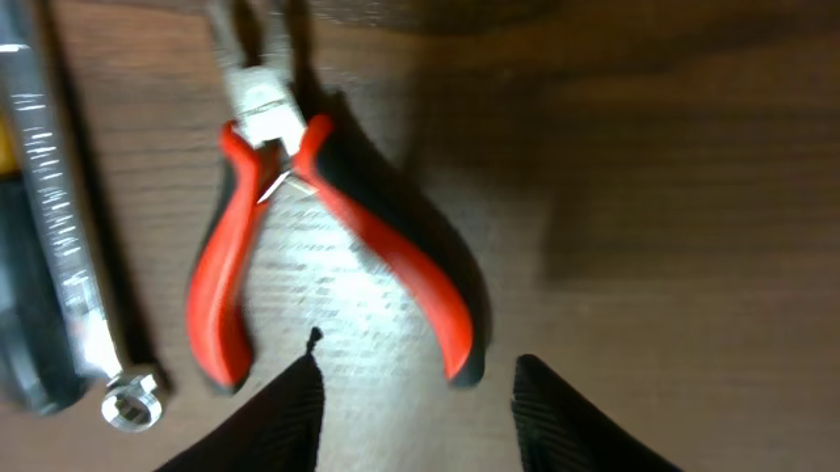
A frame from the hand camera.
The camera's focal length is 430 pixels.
Figure out if the end effector must move up or down in its own image frame to point at the handle at pixel (360, 198). Tell me briefly.
Answer: Should be up.
the depth at the handle at pixel (360, 198)? Give it in cm. A rough figure will do. Answer in a sentence.
Answer: The handle at pixel (360, 198) sits about 9 centimeters away.
Does the handle at pixel (360, 198) lie left or right of the jaws? Tell me briefly.
Answer: Left, judging by the image.
